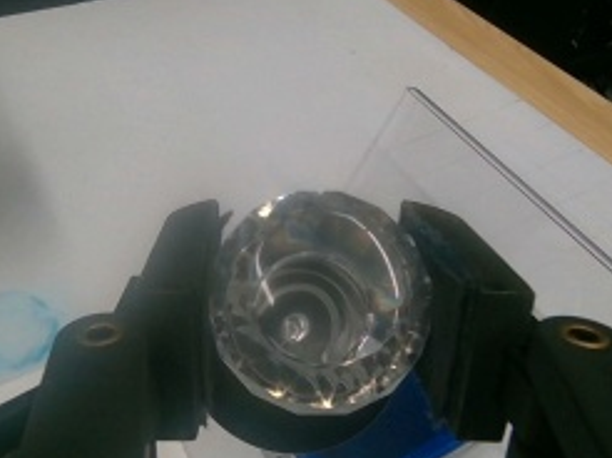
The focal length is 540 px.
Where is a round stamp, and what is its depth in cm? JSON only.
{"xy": [317, 294], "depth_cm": 8.7}
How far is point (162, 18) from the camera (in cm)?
45.8
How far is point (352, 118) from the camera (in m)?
0.387
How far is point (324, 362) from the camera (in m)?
0.083
